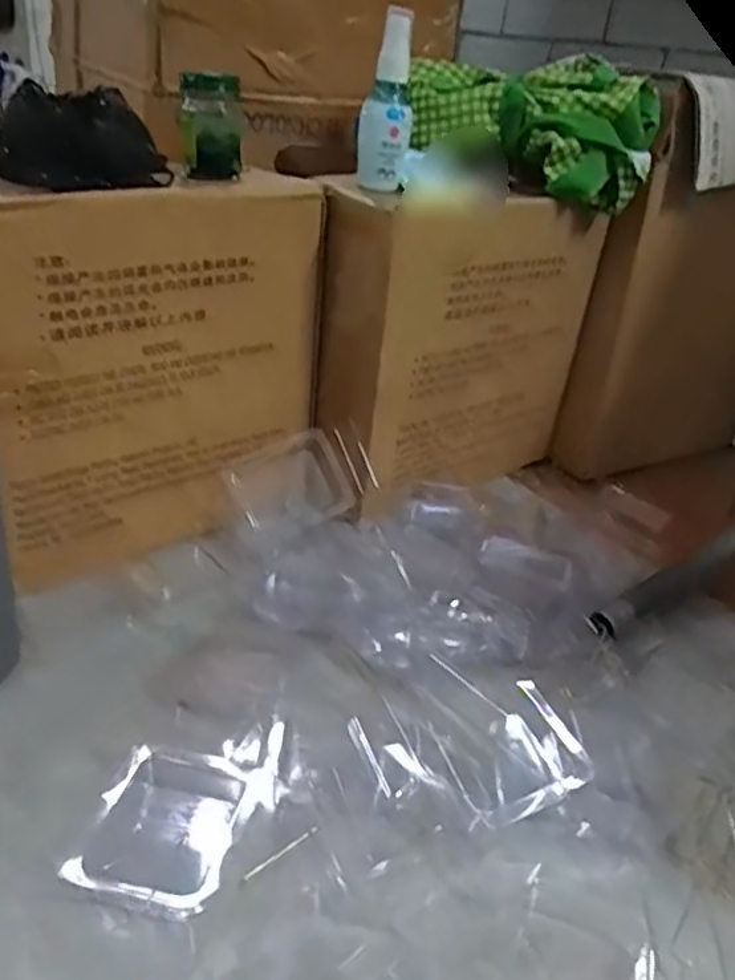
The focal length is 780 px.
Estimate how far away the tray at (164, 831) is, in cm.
41.0
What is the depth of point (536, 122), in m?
0.622
